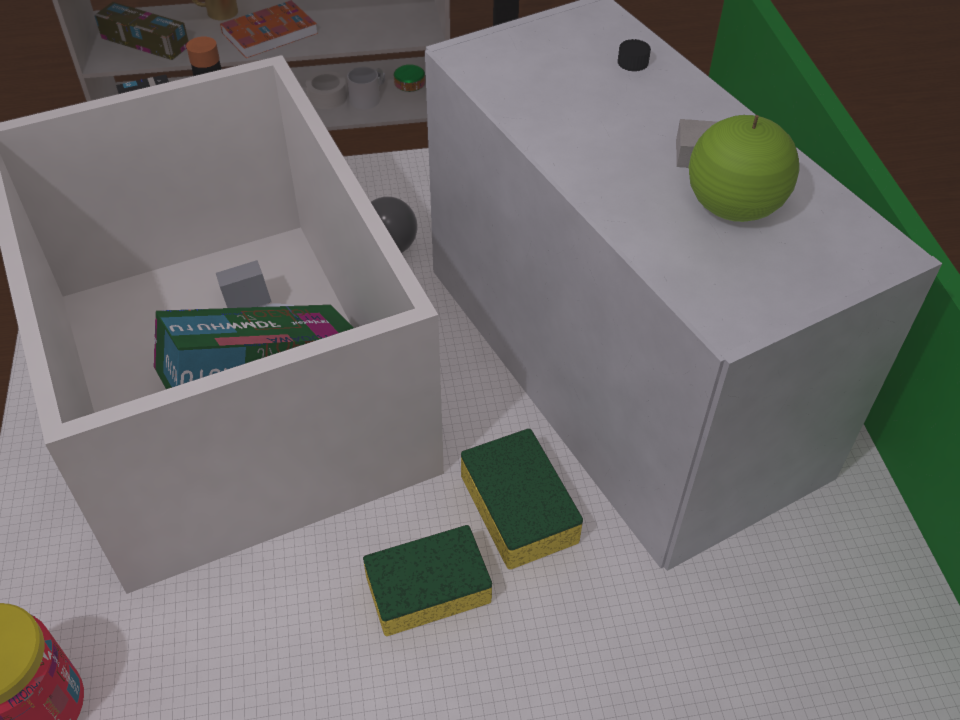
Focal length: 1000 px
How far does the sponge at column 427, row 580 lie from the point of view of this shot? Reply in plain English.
I'd estimate 84.2 cm.

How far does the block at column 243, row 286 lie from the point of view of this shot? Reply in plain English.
I'd estimate 103.9 cm.

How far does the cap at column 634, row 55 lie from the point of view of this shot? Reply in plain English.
I'd estimate 88.9 cm.

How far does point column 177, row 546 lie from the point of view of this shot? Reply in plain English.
I'd estimate 85.3 cm.

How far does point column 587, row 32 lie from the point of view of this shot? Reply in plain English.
I'd estimate 94.1 cm.

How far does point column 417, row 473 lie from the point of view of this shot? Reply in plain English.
I'd estimate 93.3 cm.

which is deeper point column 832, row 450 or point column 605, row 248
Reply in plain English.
Point column 832, row 450 is more distant.

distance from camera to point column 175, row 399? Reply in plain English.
Looks like 73.0 cm.

